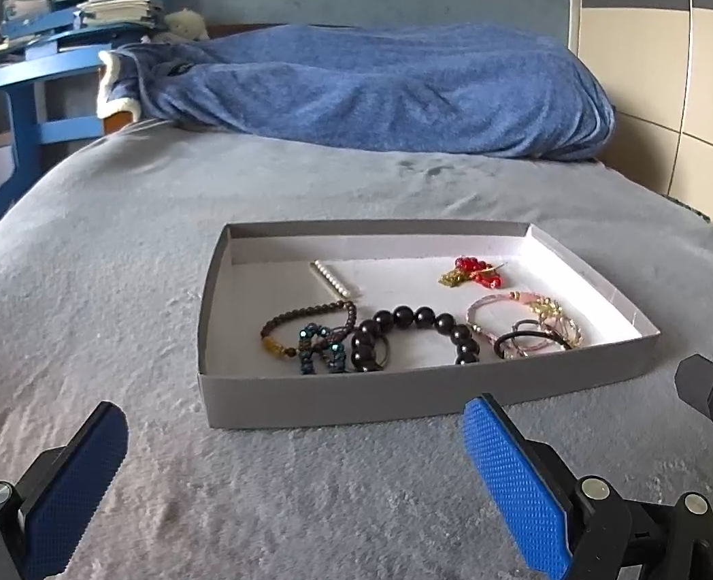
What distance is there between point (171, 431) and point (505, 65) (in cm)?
116.1

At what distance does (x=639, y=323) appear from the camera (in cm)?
25.2

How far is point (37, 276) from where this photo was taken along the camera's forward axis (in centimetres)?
27.5

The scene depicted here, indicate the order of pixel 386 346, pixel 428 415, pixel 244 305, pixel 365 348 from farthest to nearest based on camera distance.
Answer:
1. pixel 244 305
2. pixel 386 346
3. pixel 365 348
4. pixel 428 415

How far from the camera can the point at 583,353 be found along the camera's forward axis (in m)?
0.21

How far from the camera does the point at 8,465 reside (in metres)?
0.14

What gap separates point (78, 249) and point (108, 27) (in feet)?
3.51

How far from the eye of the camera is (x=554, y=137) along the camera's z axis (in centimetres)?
93.5

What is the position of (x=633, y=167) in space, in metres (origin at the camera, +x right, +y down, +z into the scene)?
(1.192, -0.503, 1.441)

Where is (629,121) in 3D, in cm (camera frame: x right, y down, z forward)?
(120.6, -70.3, 142.0)

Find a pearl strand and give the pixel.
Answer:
(335, 280)

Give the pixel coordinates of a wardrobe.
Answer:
(705, 40)

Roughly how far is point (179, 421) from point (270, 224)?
18.9 cm

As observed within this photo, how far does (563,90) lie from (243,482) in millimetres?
1144

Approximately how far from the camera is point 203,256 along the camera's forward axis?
1.152ft

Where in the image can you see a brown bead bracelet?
(307, 320)

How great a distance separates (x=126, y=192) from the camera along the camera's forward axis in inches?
19.15

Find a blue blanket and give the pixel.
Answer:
[365, 95]

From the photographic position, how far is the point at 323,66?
41.42 inches

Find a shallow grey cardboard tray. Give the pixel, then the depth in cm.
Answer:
(405, 394), 19.4 cm

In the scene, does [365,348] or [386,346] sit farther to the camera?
[386,346]

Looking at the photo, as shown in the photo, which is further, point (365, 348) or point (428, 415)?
point (365, 348)

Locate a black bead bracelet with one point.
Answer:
[423, 329]
